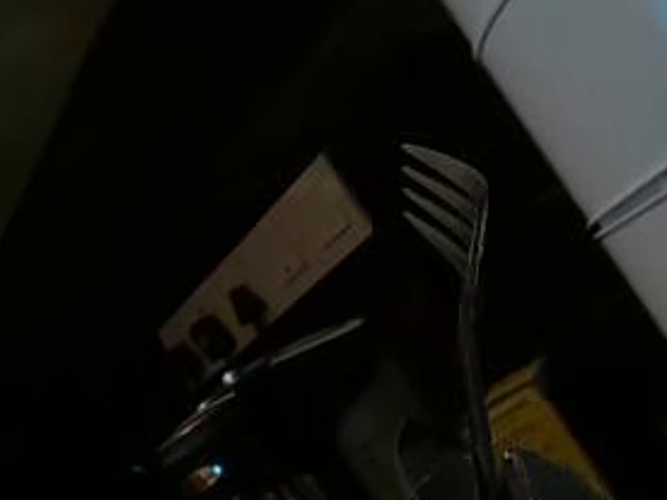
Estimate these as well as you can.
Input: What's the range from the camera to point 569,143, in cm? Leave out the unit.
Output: 42.6
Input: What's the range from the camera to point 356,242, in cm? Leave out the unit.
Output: 75.4
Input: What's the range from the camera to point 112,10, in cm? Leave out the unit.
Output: 74.3
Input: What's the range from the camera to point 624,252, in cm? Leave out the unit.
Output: 42.2
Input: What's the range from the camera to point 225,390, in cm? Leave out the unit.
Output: 60.2
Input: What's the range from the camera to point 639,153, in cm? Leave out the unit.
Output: 39.1
